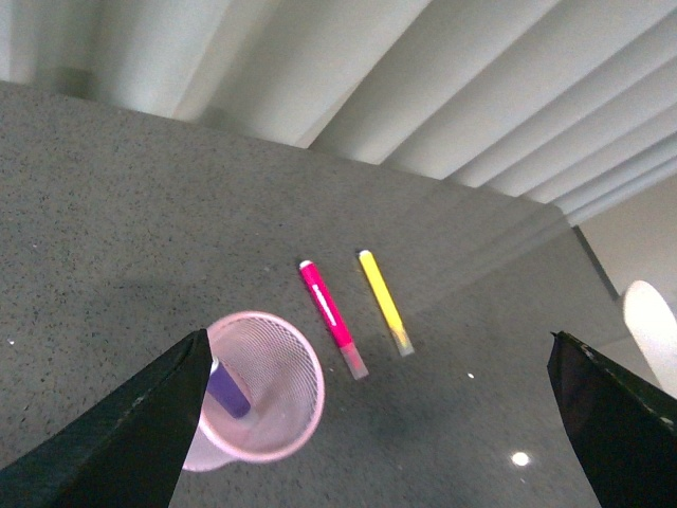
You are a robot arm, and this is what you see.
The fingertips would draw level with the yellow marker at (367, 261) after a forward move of 366 millimetres.
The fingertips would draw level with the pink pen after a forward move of 288 millimetres.
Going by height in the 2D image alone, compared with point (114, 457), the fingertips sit higher.
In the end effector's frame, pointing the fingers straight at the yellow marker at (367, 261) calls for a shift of 27 millimetres right and 190 millimetres down.
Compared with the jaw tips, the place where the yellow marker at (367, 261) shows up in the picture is higher.
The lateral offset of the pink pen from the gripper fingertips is 29 millimetres left.
